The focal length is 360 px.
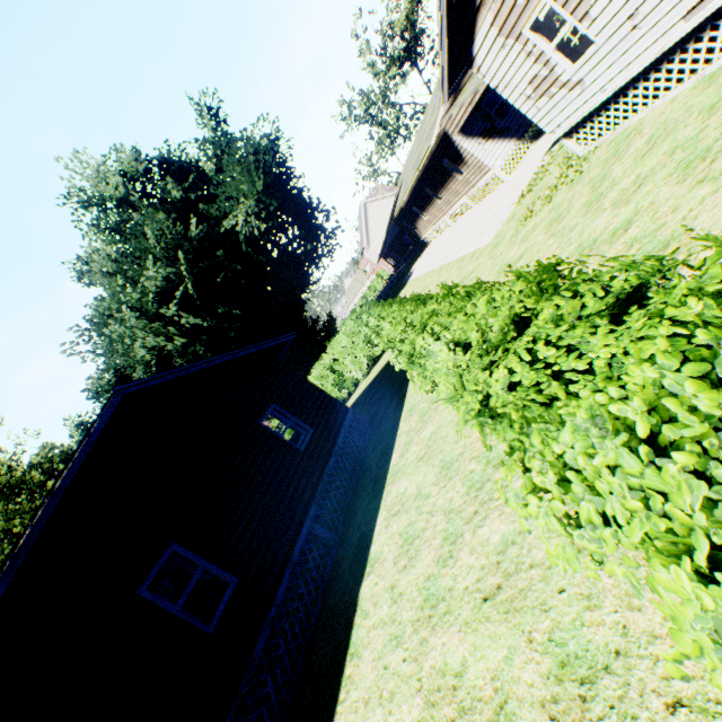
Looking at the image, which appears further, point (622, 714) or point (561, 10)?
point (561, 10)

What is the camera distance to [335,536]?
9633 millimetres

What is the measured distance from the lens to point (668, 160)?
6547 millimetres

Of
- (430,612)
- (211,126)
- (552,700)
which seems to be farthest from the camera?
(211,126)

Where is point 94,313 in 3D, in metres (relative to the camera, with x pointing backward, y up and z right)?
(-22.98, 3.05, -16.99)

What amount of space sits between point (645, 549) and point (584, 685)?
5.33 ft

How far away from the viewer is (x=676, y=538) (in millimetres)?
1117

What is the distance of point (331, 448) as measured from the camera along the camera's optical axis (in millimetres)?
11789

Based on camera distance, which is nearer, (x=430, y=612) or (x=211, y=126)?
(x=430, y=612)

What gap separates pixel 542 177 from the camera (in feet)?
44.5

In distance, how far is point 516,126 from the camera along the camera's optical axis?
18.9 m

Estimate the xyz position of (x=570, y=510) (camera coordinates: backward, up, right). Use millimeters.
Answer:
(-4008, -1659, 2323)

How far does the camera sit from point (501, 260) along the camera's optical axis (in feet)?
39.2

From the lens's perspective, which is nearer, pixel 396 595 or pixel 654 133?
pixel 396 595

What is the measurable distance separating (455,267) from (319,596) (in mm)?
15119

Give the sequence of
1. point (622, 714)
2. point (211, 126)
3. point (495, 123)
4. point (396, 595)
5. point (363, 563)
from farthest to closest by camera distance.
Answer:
1. point (211, 126)
2. point (495, 123)
3. point (363, 563)
4. point (396, 595)
5. point (622, 714)

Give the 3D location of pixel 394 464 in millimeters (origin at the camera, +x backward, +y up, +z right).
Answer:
(-9469, -2707, 873)

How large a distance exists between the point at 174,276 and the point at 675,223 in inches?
1132

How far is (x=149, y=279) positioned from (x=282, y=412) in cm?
1819

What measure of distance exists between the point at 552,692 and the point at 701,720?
1.12m

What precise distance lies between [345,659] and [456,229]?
85.0 ft

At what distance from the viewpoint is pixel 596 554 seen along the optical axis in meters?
1.36

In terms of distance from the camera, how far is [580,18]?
301 inches
